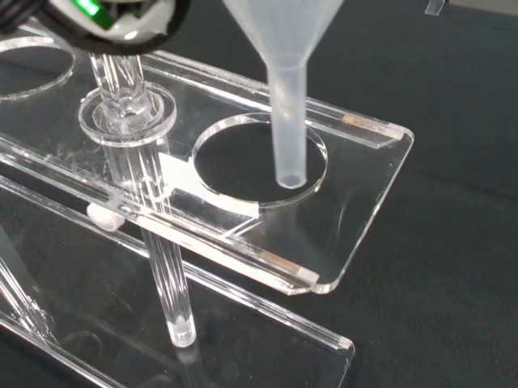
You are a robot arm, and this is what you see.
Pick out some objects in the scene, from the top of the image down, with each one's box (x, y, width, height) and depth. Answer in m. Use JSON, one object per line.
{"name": "clear acrylic rack", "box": [0, 23, 414, 365], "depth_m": 0.340}
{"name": "clear glass tube", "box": [91, 55, 105, 293], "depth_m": 0.179}

